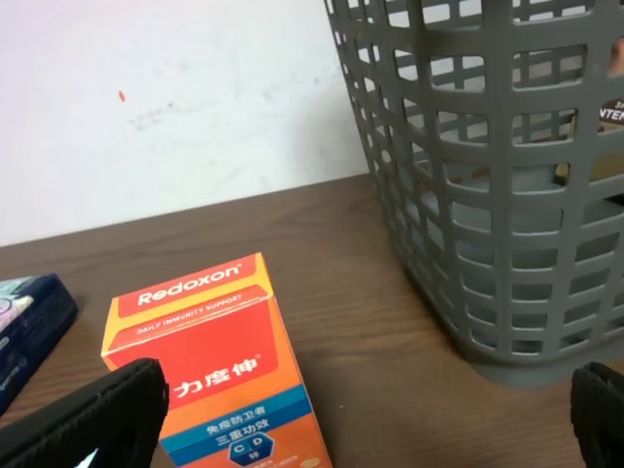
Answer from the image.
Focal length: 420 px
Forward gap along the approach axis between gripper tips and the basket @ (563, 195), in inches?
3.8
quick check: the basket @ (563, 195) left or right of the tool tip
right
